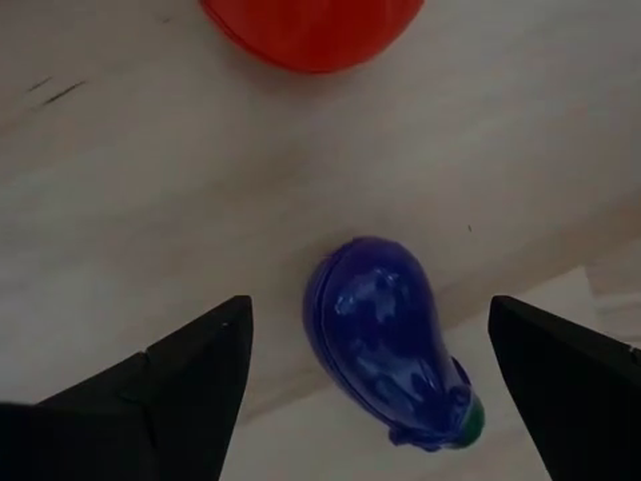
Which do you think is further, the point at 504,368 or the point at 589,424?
the point at 504,368

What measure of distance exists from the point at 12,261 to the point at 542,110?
158 mm

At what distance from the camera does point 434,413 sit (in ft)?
0.38

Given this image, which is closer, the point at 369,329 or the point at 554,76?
the point at 369,329

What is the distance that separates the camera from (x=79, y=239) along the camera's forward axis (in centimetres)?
11.9

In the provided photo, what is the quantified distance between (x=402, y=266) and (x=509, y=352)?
0.03 meters

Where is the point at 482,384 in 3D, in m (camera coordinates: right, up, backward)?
(0.055, -0.049, -0.145)

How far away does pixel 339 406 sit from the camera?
0.14m

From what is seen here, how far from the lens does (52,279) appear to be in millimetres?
120

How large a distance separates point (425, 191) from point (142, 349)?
0.10m

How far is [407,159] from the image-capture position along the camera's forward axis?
0.13 m

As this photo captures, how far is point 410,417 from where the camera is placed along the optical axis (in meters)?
0.12

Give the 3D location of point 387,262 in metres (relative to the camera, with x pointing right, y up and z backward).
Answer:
(0.017, -0.006, -0.108)

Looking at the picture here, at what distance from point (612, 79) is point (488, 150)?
4.7 cm

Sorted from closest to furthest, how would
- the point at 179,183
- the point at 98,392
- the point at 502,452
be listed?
the point at 98,392 < the point at 179,183 < the point at 502,452

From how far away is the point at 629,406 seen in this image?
0.06m

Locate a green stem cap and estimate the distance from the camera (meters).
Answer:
(473, 422), 0.121 meters

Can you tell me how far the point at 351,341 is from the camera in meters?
0.10
